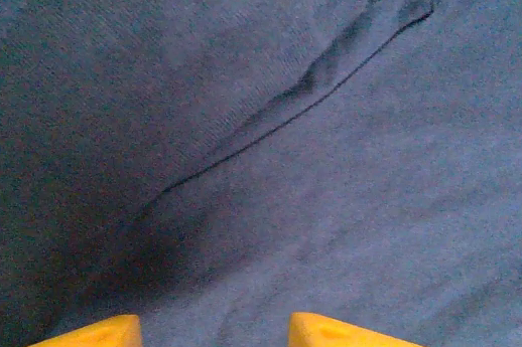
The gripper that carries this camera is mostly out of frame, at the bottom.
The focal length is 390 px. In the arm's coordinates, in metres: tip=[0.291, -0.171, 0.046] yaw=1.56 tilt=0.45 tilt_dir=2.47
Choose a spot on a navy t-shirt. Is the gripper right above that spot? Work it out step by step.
Navy t-shirt: at (184, 97)
Spot straight below the gripper: (185, 285)
Error right in the picture ≈ 0.000 m
Error up in the picture ≈ 0.059 m
Picture right, in the arm's axes = (cos(yaw), sin(yaw)) = (cos(1.56), sin(1.56)) = (0.011, 1.000)
Picture up, in the arm's axes = (-sin(yaw), cos(yaw)) = (-1.000, 0.011)
Move = error right × picture right + error up × picture up = 0.000 × (0.011, 1.000) + 0.059 × (-1.000, 0.011) = (-0.059, 0.001) m
Target = tip + move = (0.291, -0.171) + (-0.059, 0.001) = (0.232, -0.170) m
Distance to move = √((-0.059)² + 0.001²) = 0.059 m
Lined up (within 0.02 m)? 0.059 ≥ 0.02, so no
